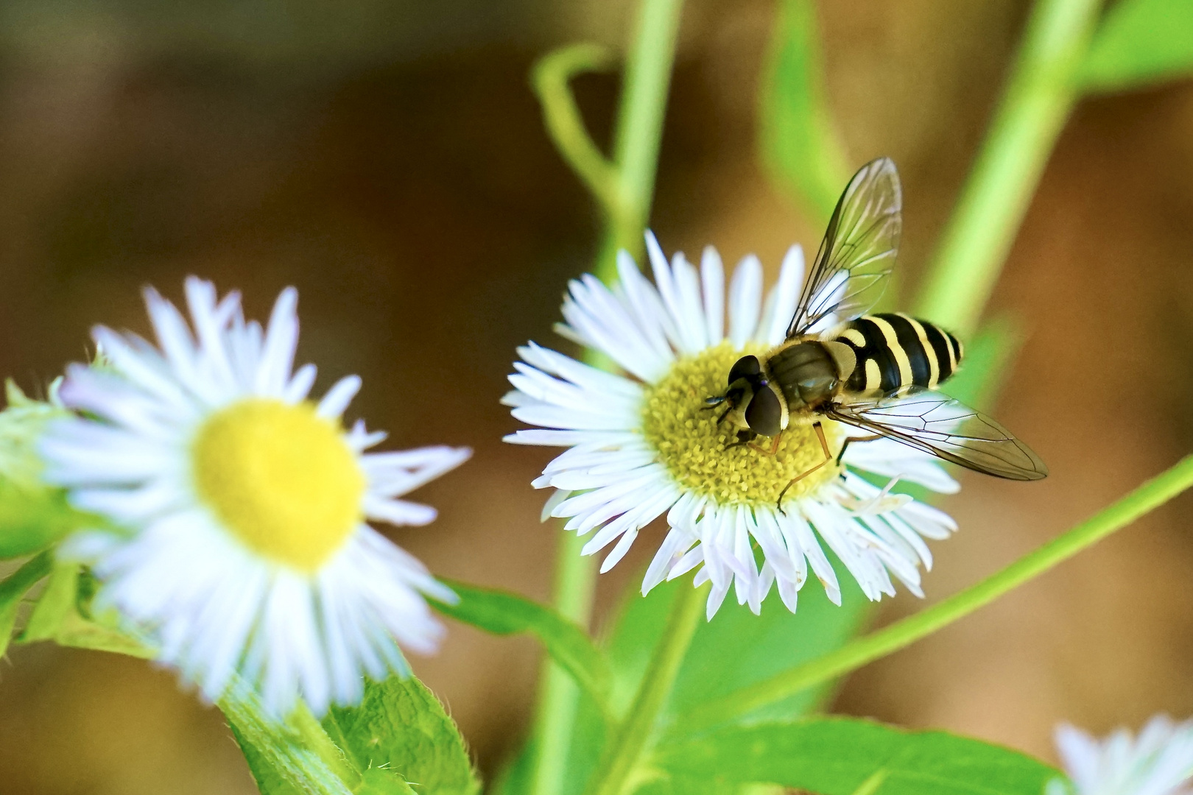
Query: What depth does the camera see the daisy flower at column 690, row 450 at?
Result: ~59 mm.
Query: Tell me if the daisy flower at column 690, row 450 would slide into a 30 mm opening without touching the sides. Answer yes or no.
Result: Yes.
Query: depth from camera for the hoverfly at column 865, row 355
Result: ~65 mm.
